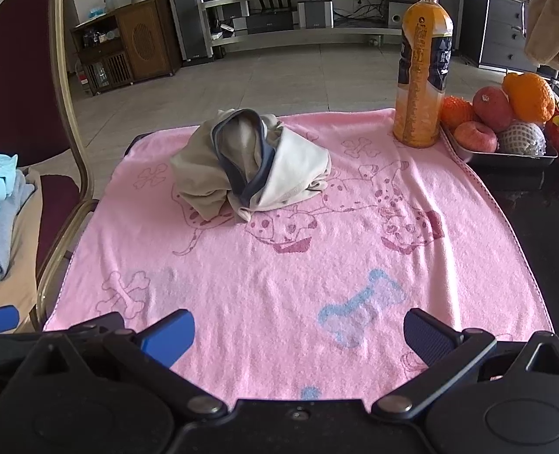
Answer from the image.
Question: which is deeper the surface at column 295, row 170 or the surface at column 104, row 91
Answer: The surface at column 104, row 91, it's more distant.

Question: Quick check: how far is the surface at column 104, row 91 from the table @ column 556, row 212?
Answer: Roughly 285.3 cm in a straight line.

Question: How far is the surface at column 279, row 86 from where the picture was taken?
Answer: The camera is 171.8 cm from the surface at column 279, row 86.

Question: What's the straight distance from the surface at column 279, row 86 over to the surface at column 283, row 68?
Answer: About 30.5 cm.

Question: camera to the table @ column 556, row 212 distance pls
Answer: About 41.2 cm.

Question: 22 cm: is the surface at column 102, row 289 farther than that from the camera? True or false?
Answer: true

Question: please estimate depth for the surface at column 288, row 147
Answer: That's 44.3 cm.

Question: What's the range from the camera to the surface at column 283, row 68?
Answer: 192.2 cm from the camera.

